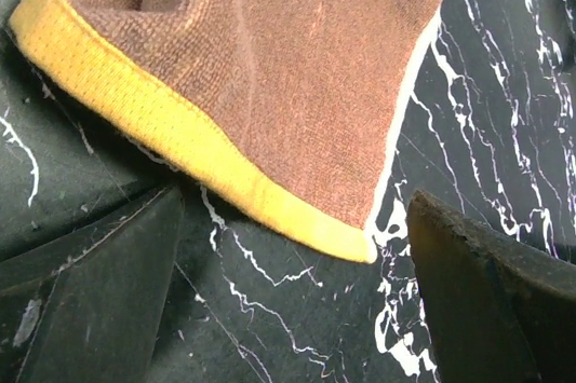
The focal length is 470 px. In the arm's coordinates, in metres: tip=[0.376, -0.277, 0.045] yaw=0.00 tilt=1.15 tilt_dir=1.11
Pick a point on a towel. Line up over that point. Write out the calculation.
Towel: pixel (227, 17)
Where the gripper would land: (265, 201)
Error right in the picture: about -0.033 m
Error up in the picture: about 0.050 m
Picture right, in the arm's axes = (cos(yaw), sin(yaw)) = (cos(0.00), sin(0.00)) = (1.000, 0.000)
Picture up, in the arm's axes = (-sin(yaw), cos(yaw)) = (0.000, 1.000)
Move = error right * picture right + error up * picture up = -0.033 * (1.000, 0.000) + 0.050 * (0.000, 1.000) = (-0.033, 0.050) m
Goal = tip + move = (0.376, -0.277) + (-0.033, 0.050) = (0.343, -0.227) m
Distance to move = sqrt((-0.033)^2 + 0.050^2) = 0.060 m
Already lined up (within 0.02 m)? 0.060 >= 0.02, so no
